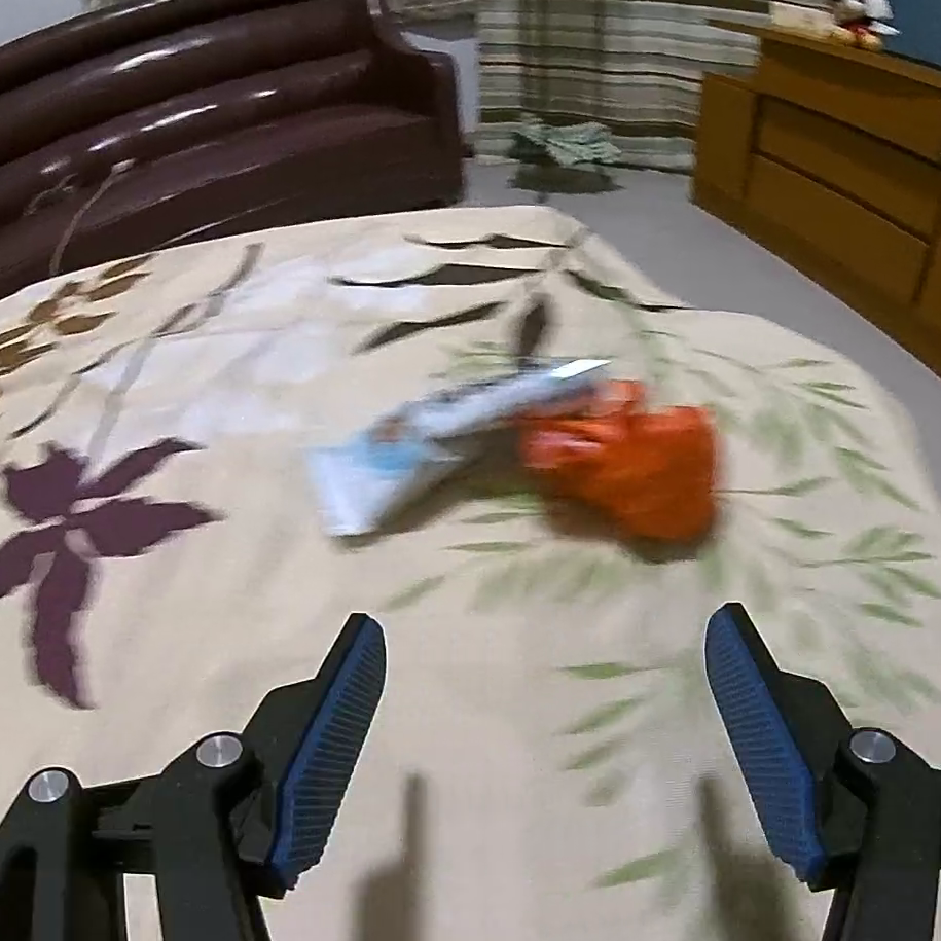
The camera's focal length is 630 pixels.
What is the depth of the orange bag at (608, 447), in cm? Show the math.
Real size ~ 6.0 cm
Edge pixels: (534, 416), (714, 491)
Size in the image = sqrt((714 - 534)**2 + (491 - 416)**2) = 195 px
Distance from the camera = focal length * real size / size in the image = 630 * 6.0 / 195 = 19.4 cm
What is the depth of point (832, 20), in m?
1.305
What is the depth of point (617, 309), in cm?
31.3
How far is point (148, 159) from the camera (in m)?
1.605
